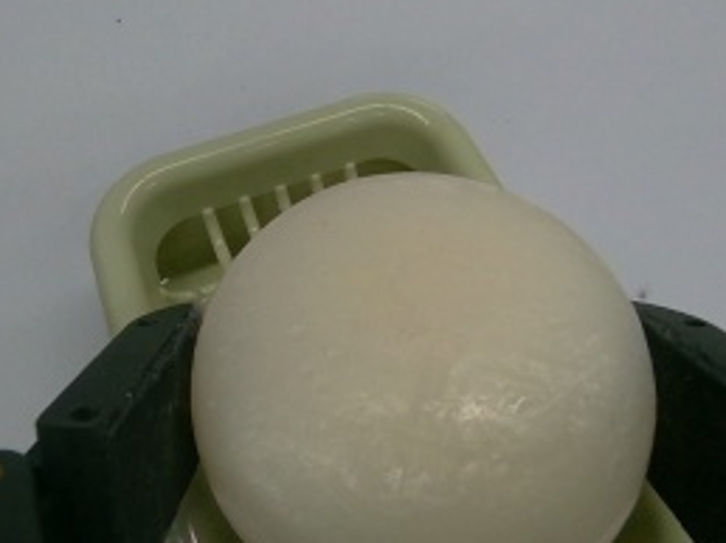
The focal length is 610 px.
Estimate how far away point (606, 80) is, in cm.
18.9
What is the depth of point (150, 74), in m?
0.187
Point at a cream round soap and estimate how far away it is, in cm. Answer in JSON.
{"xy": [420, 403], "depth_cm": 7.1}
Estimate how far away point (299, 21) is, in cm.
19.8
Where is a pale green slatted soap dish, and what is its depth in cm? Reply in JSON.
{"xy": [175, 229], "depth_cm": 13.9}
